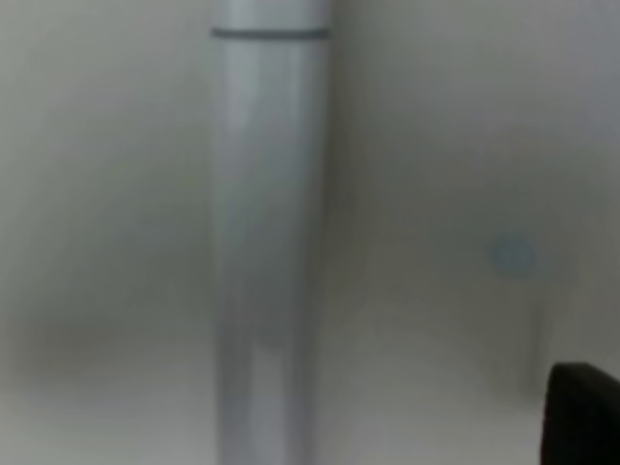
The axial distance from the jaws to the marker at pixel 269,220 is 5 millimeters.
